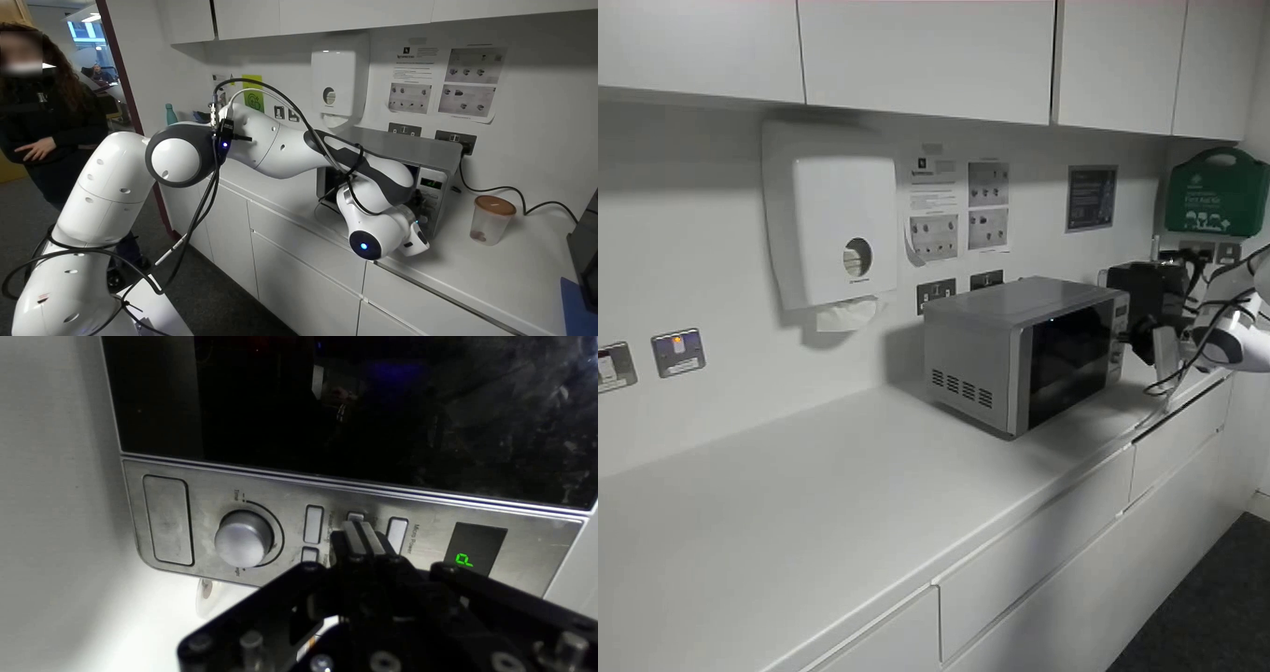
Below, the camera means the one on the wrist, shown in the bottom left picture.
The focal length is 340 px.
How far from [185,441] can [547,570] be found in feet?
0.649

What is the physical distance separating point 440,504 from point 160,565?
0.592 ft

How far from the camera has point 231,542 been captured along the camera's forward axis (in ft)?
0.635

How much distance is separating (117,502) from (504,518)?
0.754ft

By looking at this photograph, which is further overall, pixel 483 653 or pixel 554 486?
pixel 554 486

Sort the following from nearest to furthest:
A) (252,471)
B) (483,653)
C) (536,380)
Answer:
(483,653) → (536,380) → (252,471)

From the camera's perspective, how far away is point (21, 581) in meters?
0.171

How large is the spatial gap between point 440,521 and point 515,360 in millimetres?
76

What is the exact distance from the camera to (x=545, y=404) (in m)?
0.140

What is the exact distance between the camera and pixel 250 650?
3.38 inches

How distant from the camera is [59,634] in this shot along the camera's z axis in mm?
199

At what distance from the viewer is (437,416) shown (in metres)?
0.152

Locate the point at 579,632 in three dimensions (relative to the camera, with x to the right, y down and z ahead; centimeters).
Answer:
(7.7, 3.5, 9.5)

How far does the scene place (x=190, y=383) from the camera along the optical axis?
0.174 metres

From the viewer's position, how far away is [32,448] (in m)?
0.166

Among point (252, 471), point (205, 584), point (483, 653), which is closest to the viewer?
point (483, 653)

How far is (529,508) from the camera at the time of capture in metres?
0.159

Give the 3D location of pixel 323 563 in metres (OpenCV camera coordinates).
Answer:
(0.013, 0.033, 0.198)

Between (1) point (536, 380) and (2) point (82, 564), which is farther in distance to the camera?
(2) point (82, 564)

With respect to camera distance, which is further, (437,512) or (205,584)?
(205,584)

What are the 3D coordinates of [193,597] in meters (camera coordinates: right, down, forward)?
(-0.118, 0.100, 0.375)

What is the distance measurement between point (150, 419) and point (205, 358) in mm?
48

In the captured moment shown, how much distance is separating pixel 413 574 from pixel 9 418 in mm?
184
